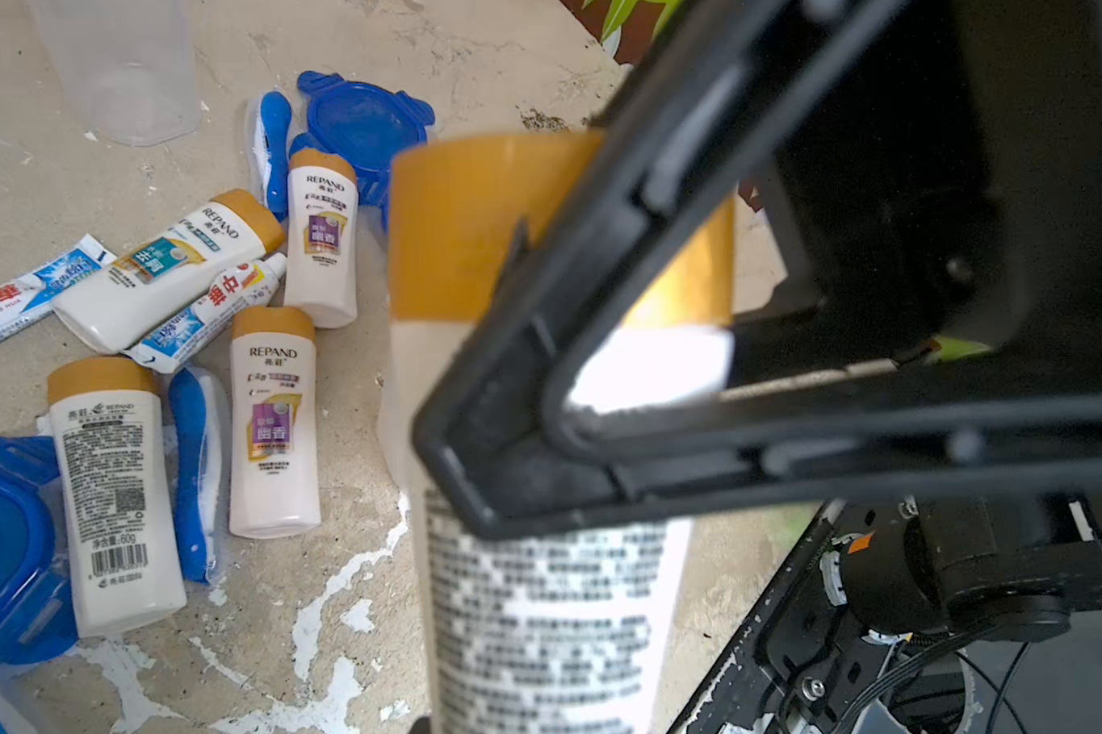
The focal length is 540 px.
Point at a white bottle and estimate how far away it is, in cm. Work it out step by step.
Position in the image: (106, 407)
Opposite edges: (98, 357), (133, 627)
Apparent span = √((133 − 98)² + (627 − 357)²) = 272 px
Actual span ≈ 12.0 cm
Depth = focal length × actual span ÷ apparent span = 540 × 12.0 ÷ 272 = 23.8 cm
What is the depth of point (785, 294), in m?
0.098
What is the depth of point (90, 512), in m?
0.228
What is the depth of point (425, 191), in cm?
6.0
